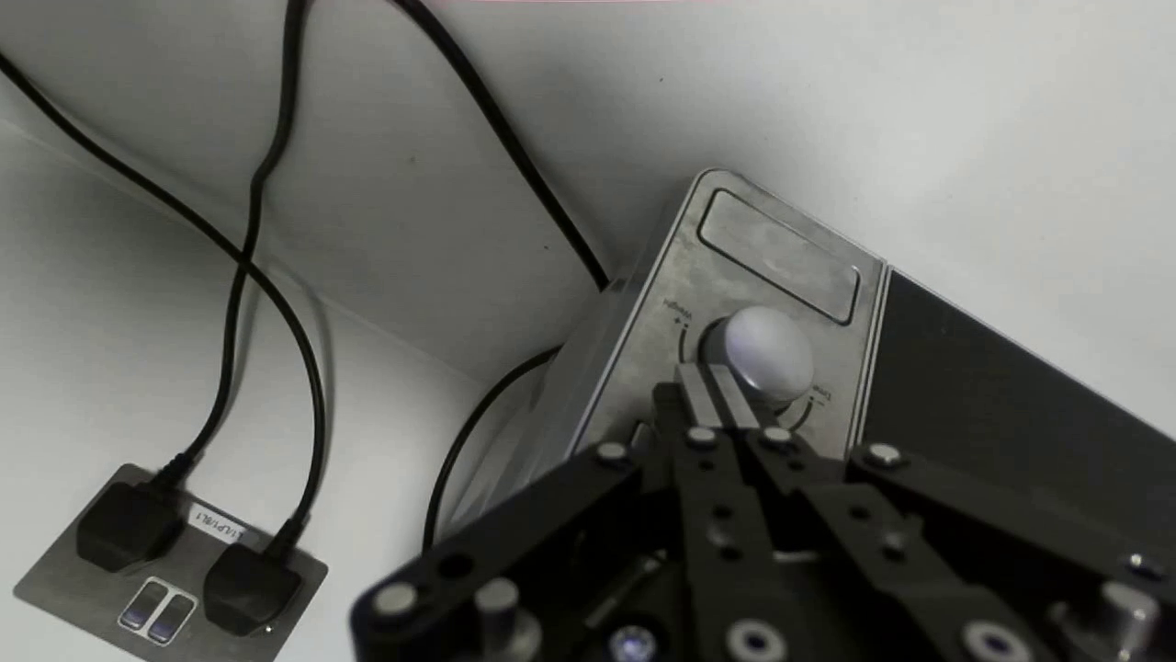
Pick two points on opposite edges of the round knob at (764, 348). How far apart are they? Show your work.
Real size ≈ 3.1 cm
Opposite edges: (721, 322), (813, 378)
Size in the image = √((813 - 721)² + (378 - 322)²) = 108 px
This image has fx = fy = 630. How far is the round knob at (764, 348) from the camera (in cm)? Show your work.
Depth = focal length × real size / size in the image = 630 × 3.1 / 108 = 18.1 cm
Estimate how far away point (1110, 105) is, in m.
0.179
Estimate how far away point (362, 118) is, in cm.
30.6
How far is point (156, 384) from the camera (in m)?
0.418
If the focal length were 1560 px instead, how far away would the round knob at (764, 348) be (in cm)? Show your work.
Depth = focal length × real size / size in the image = 1560 × 3.1 / 108 = 44.8 cm
